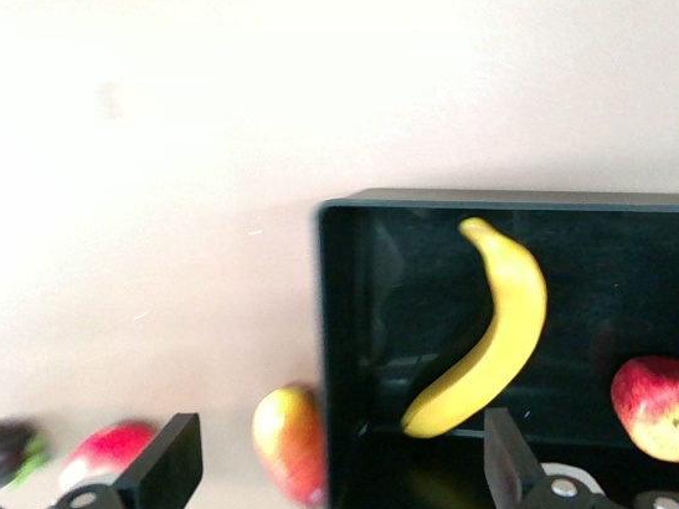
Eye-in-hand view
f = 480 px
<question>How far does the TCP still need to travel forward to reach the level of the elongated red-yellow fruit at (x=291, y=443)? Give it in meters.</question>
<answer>0.227m</answer>
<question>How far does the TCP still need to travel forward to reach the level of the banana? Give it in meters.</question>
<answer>0.209m</answer>
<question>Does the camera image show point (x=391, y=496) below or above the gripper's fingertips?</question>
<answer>below</answer>
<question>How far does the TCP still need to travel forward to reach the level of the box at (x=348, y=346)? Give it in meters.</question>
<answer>0.209m</answer>
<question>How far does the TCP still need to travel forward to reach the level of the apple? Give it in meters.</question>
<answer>0.163m</answer>
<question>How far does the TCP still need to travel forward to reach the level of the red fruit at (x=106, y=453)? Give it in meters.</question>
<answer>0.250m</answer>
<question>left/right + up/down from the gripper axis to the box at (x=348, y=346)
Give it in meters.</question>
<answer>left 0.012m and down 0.040m</answer>
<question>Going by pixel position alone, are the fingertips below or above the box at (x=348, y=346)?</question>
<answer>below</answer>
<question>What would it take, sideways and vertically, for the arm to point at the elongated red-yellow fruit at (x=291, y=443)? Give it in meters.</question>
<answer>left 0.061m and down 0.129m</answer>
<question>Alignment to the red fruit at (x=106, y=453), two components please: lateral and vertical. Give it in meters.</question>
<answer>left 0.232m and down 0.152m</answer>
